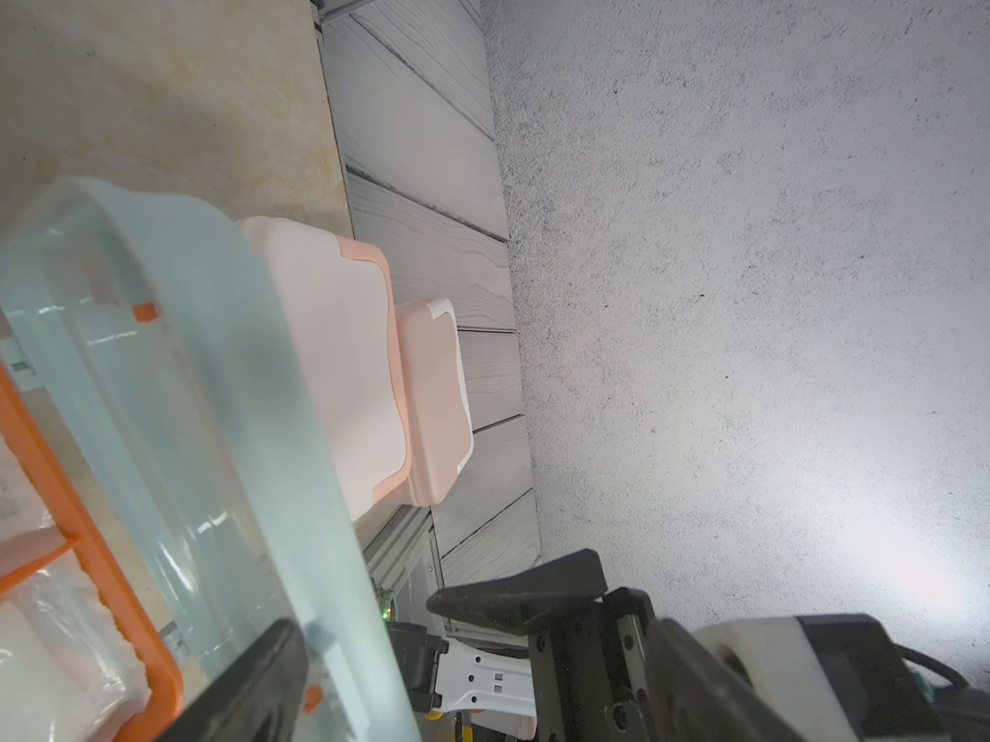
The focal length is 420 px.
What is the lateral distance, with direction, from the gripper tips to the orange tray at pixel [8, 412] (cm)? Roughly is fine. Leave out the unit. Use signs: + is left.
18
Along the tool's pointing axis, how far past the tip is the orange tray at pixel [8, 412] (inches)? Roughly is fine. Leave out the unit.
3
